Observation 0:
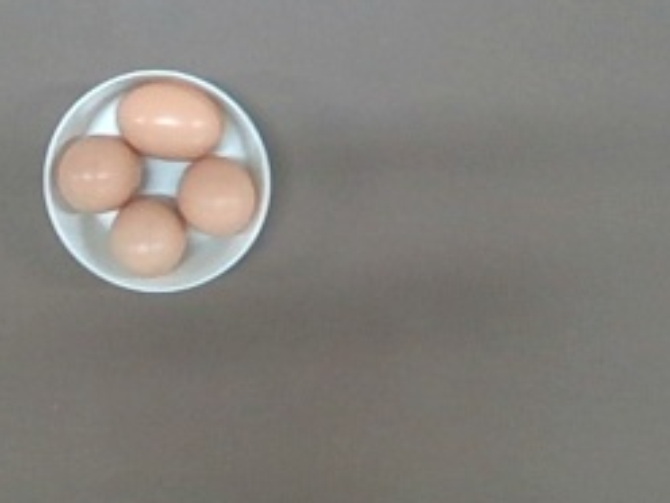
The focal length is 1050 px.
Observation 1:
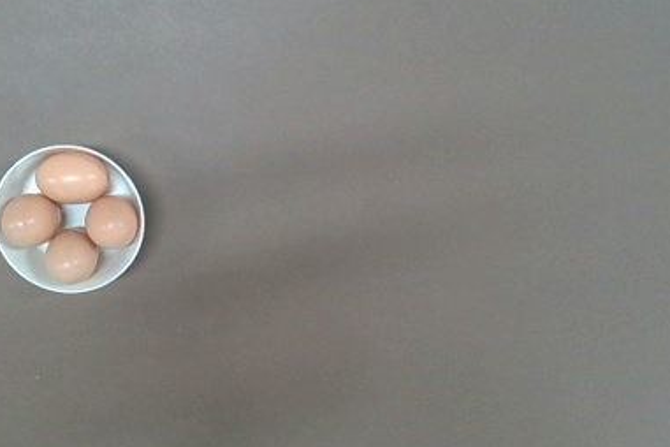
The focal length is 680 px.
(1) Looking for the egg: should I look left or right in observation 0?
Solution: left
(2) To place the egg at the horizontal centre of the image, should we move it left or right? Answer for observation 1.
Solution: right
